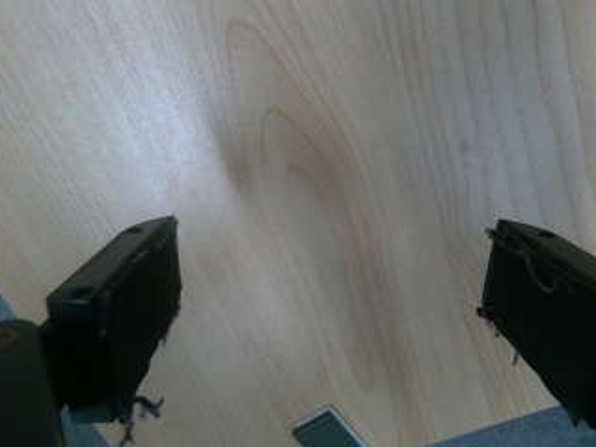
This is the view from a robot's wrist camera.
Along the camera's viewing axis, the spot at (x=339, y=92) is 13.6 cm out.
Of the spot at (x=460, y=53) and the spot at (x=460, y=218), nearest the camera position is the spot at (x=460, y=53).
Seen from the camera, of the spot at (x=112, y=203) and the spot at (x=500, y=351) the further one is the spot at (x=500, y=351).
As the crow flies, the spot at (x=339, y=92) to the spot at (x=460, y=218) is 6.6 cm.
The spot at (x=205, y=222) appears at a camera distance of 14.9 cm.
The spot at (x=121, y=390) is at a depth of 7.1 cm.
